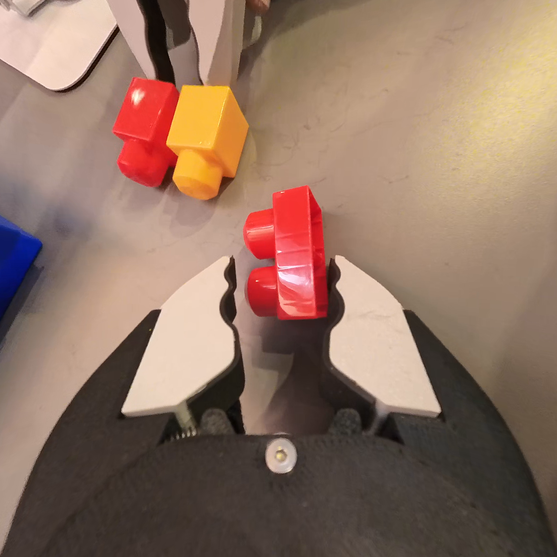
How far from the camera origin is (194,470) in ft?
0.154

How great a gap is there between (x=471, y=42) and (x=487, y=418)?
0.657 feet

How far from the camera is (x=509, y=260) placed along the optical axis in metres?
0.124

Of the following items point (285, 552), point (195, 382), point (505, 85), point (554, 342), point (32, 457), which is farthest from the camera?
point (32, 457)

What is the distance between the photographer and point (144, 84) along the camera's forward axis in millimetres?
157

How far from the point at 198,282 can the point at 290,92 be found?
146mm

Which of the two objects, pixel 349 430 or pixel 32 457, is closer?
pixel 349 430

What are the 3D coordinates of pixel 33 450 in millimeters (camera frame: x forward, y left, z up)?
(174, 166, -117)

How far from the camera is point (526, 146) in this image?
5.13 inches

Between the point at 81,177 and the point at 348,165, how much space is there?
0.203m

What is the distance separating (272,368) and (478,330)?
108 millimetres

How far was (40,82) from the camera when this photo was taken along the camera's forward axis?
0.224 m

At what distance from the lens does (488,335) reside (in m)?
0.122

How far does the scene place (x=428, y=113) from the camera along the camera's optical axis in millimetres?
145

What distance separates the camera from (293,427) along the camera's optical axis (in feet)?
0.450

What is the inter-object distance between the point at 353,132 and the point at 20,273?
10.14 inches

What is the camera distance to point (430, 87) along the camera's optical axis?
0.482 feet

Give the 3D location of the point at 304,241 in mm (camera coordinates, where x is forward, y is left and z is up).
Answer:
(116, -12, 17)

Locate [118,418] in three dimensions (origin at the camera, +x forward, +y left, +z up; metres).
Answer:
(0.059, 0.037, -0.033)

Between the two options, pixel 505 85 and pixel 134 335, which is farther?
pixel 505 85

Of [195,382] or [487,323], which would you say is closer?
[195,382]

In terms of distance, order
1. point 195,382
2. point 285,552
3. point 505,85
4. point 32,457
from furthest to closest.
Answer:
point 32,457, point 505,85, point 195,382, point 285,552

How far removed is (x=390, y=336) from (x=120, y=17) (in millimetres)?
215
